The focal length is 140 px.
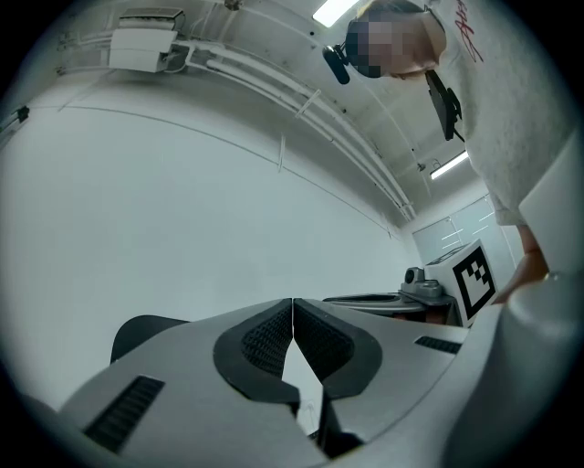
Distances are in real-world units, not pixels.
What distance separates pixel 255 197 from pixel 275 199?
14.7 cm

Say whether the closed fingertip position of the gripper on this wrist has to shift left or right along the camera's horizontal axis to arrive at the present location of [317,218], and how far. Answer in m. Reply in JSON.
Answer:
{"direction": "right", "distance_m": 0.210}

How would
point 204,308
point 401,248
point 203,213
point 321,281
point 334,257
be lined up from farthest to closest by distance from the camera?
point 401,248
point 334,257
point 321,281
point 203,213
point 204,308

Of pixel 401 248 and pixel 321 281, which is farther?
pixel 401 248

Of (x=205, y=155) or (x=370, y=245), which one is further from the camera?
(x=370, y=245)

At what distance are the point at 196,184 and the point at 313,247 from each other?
868mm

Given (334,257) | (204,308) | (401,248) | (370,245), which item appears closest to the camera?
(204,308)

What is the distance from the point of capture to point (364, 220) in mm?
1771

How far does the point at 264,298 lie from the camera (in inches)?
26.34

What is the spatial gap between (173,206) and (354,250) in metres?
1.493

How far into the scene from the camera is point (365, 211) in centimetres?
191.0

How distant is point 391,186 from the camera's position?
2246 mm

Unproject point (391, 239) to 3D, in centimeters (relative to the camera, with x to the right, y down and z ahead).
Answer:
(188.1, 13.9, 228.2)

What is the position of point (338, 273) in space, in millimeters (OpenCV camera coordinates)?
(379, 343, 1067)

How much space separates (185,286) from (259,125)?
1.542m

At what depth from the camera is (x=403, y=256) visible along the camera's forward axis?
2.544 meters

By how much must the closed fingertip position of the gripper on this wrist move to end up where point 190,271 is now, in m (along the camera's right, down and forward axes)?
(-0.458, 0.126, 0.410)

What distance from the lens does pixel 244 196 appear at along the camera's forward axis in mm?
827

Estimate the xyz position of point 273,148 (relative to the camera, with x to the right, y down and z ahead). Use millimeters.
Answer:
(-174, -790, 1189)

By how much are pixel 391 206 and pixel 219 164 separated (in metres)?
4.129

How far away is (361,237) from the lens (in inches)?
60.71

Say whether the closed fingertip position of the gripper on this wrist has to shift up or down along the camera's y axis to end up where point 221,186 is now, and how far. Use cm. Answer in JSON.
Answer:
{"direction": "up", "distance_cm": 32.3}

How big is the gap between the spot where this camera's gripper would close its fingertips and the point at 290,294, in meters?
0.725

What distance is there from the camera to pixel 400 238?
282.5 centimetres

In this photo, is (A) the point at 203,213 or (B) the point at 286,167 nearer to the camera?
(A) the point at 203,213

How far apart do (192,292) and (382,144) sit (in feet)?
12.058

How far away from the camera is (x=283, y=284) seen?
0.762 m
